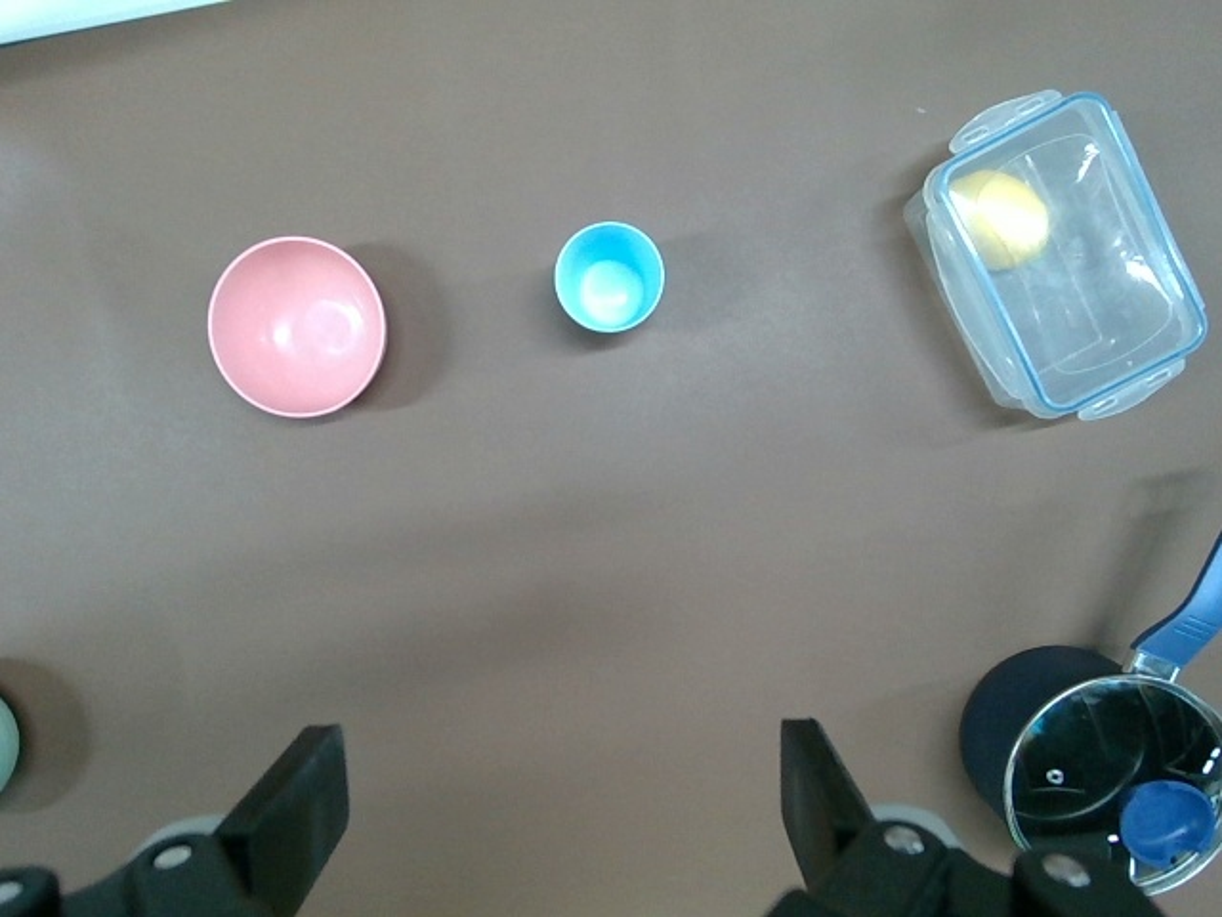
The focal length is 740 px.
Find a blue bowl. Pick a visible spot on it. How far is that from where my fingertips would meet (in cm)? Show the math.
Where the fingertips would meet: at (566, 730), depth ≈ 16.4 cm
Blue bowl: at (608, 268), depth ≈ 58.0 cm
Ahead = object depth - fingertip depth = 58.0 - 16.4 = 41.6 cm
Right of the fingertips ≈ 0.5 cm
Down from the fingertips ≈ -21.1 cm
Distance = sqrt(ahead^2 + right^2 + down^2) = sqrt(41.6^2 + 0.5^2 + (-21.1)^2) = 46.6 cm
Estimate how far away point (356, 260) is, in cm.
59.4
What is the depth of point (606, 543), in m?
0.611
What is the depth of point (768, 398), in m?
0.597
